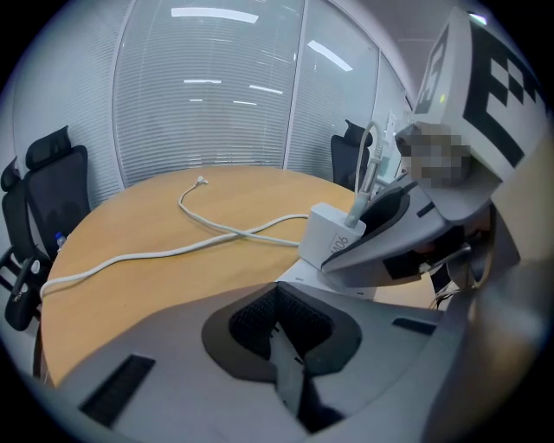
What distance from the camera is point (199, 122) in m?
0.543

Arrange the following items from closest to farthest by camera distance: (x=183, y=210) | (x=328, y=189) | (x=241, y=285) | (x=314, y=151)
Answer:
(x=241, y=285) → (x=183, y=210) → (x=328, y=189) → (x=314, y=151)

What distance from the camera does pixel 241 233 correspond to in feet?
0.643

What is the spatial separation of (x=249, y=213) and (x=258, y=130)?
0.702m

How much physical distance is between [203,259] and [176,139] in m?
0.753

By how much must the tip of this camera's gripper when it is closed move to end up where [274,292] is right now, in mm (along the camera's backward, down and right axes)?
(14, 5, -9)

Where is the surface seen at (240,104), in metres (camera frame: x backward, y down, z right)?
(-0.581, -0.655, -0.205)

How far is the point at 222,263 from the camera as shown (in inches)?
6.12

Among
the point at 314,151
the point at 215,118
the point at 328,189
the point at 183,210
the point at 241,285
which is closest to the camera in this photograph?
the point at 241,285

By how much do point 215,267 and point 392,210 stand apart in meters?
0.198

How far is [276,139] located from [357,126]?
0.657 metres

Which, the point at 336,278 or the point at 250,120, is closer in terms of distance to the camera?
the point at 336,278

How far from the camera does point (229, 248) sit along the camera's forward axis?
179mm

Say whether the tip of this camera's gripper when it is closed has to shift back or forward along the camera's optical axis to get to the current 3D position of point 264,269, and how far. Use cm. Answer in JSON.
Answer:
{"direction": "forward", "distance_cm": 4.6}

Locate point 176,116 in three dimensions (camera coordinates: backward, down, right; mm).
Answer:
(-465, -534, -517)

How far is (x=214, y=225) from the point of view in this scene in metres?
0.205

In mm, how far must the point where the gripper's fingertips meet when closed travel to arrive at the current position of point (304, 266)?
34

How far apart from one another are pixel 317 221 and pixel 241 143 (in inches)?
31.63

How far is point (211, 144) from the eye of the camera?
641 mm

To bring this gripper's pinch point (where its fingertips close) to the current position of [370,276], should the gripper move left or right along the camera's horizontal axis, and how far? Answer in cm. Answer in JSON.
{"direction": "right", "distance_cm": 5.6}

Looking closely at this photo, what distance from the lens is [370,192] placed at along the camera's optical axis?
8.2cm

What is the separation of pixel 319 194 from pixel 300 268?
35.6 cm

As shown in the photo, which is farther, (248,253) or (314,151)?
(314,151)

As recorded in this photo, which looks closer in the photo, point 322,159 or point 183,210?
point 183,210

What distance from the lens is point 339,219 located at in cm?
10.1

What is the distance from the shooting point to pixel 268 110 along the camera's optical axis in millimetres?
667

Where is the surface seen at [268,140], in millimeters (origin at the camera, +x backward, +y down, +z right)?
(-779, -520, -50)
